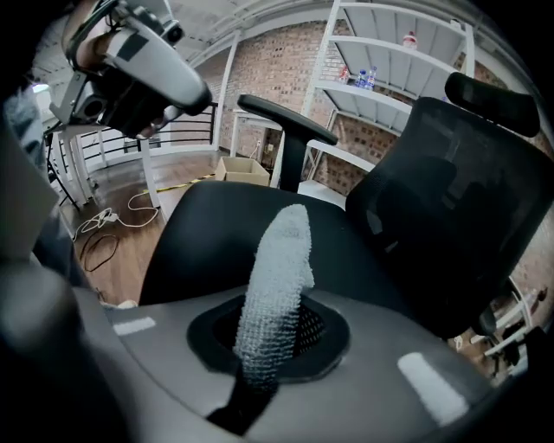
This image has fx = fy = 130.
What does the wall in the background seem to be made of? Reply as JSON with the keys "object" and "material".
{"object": "background wall", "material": "brick"}
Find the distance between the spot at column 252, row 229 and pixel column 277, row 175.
1.110m
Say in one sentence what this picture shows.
A wide-angle robot or gripper camera view shows a pale grey, textured cloth-like item held up in front of a black office chair.
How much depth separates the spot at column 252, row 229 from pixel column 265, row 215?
0.034m
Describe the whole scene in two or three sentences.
A black office chair with a mesh back and headrest fills much of the view, with a light grey textured item sticking up in front of it. Behind it are white shelves with a few small items, a brick wall and an open cardboard box. Cables lie on the wood-look floor at the left, below a grey and black mechanical device.
